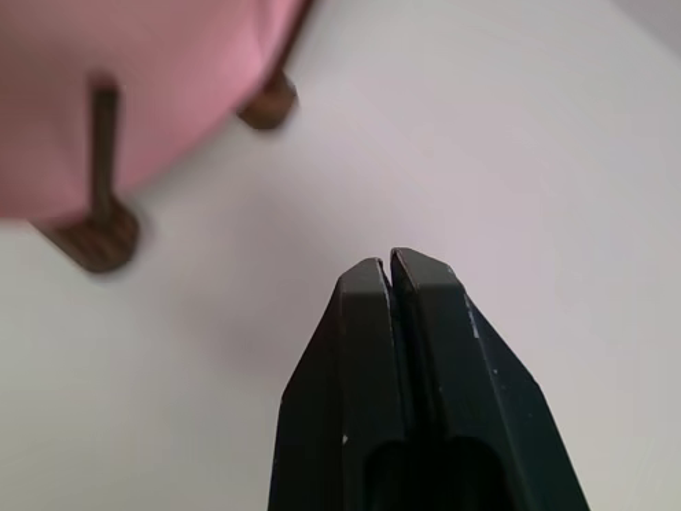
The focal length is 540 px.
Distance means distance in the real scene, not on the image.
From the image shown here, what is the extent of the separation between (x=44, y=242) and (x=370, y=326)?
7.18 inches

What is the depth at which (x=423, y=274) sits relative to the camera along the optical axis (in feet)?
0.266

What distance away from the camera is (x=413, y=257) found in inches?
3.49

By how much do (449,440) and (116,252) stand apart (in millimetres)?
174

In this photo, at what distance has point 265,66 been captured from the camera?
8.16 inches

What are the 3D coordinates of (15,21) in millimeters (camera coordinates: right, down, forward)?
(-81, -58, 131)

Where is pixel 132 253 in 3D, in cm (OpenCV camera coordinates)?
(-8.2, -0.1, 21.5)

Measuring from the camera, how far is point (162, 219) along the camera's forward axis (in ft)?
0.744

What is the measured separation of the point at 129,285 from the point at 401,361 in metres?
0.166

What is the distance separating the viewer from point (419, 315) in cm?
7.3

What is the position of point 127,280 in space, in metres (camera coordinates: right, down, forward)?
(-0.084, 0.010, 0.214)

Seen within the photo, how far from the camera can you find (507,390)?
66mm

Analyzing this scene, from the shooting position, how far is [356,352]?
6.8 centimetres

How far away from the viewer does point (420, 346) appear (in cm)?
6.9

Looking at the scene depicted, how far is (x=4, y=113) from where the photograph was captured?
0.138m
